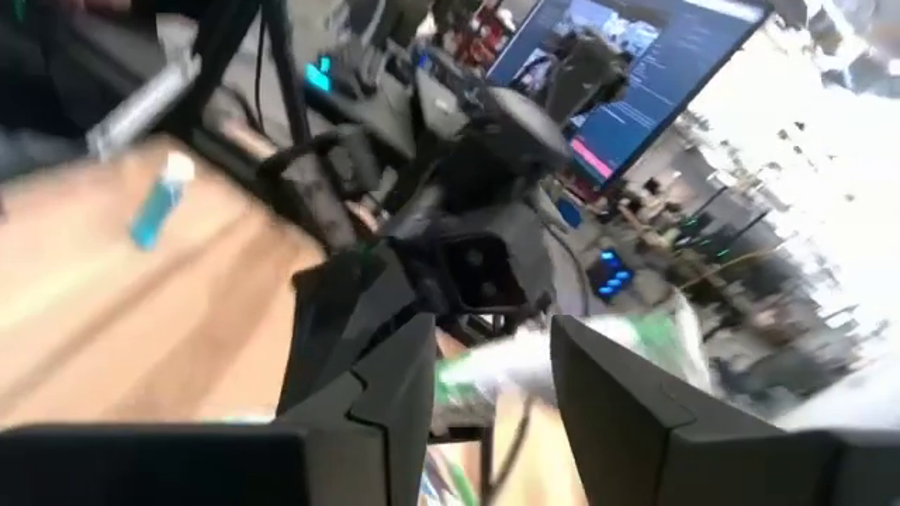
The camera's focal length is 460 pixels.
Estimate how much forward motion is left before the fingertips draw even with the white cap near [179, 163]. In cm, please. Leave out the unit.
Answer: 31.4
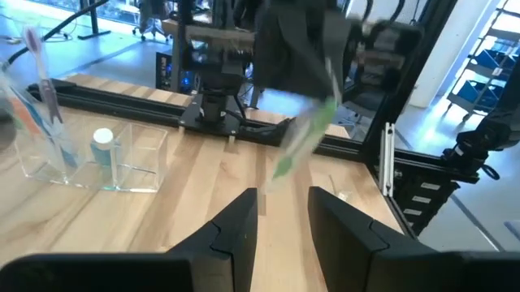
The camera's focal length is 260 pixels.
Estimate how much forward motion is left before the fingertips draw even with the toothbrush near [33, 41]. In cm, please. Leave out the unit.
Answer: 23.2
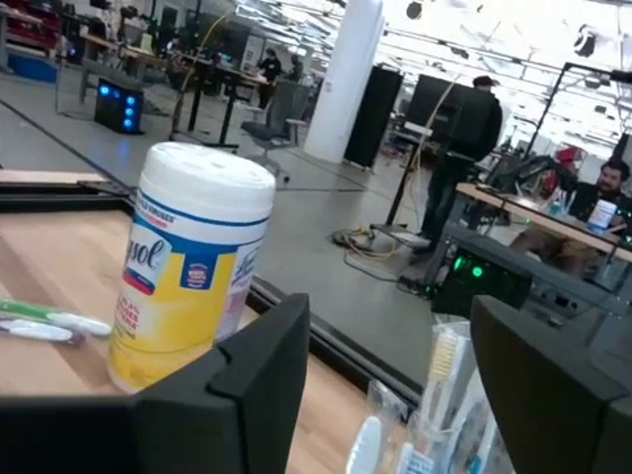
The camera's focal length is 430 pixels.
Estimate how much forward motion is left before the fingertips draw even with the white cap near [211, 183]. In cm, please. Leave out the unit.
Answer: 21.3
